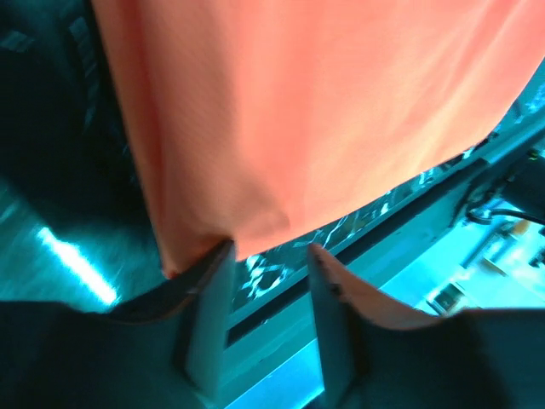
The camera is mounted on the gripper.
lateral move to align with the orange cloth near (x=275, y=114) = right by 0.1 in
